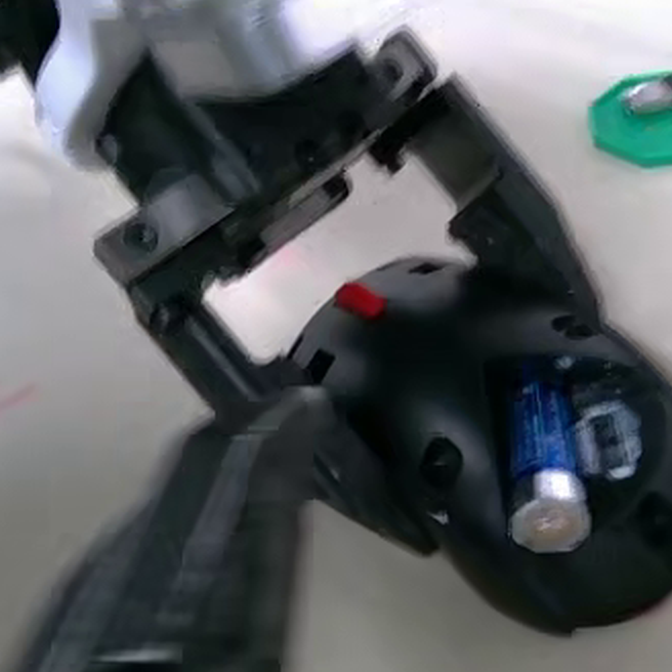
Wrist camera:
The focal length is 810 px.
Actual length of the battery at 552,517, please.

Approx. 0.033 m.

